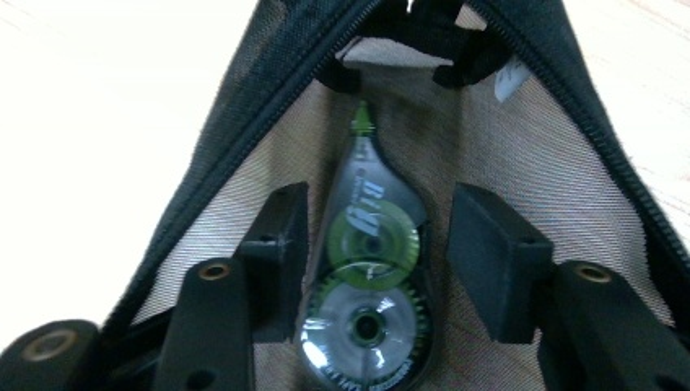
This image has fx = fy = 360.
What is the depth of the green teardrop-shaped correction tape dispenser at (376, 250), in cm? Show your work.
Physical span ≈ 3.2 cm
Edges: (317, 240), (425, 260)
Apparent span = √((425 - 317)² + (260 - 240)²) = 110 px
Distance from the camera = focal length · physical span / apparent span = 360 · 3.2 / 110 = 10.5 cm
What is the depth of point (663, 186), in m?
0.128
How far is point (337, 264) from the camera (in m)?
0.100
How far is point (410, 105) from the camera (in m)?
0.137
